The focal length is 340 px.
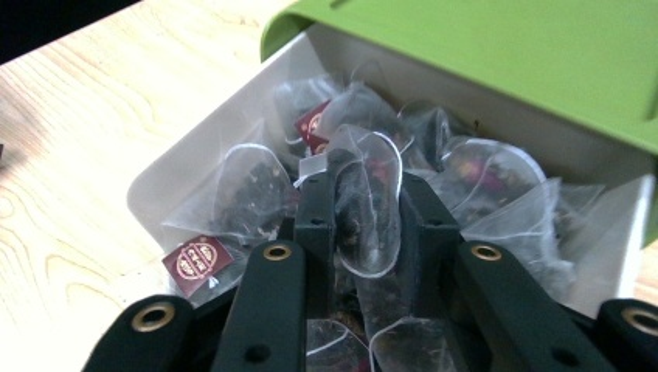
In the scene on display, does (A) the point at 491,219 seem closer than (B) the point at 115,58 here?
Yes

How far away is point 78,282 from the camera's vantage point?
0.671 feet

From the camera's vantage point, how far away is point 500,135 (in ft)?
0.518

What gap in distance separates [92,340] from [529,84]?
9.46 inches

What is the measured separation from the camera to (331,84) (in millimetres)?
161

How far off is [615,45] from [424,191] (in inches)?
3.83

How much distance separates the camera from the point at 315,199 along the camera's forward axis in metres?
0.088

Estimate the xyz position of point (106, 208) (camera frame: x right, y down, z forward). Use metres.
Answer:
(-0.156, 0.016, 0.236)

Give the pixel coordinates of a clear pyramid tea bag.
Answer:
[365,205]

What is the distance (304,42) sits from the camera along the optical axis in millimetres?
149

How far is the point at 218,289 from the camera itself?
0.104 metres

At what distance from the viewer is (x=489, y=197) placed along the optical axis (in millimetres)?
107

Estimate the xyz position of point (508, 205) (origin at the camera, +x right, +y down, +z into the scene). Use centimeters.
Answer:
(5.6, 0.6, 10.5)

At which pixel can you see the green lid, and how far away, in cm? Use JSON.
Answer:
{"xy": [495, 53], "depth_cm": 11.9}

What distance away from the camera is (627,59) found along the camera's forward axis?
0.115 m

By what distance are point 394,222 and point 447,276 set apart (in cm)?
2.0

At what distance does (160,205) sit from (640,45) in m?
0.180

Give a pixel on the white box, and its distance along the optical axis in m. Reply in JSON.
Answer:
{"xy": [166, 182], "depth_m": 0.119}

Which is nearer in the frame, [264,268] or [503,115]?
[264,268]

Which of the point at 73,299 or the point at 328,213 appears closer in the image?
the point at 328,213
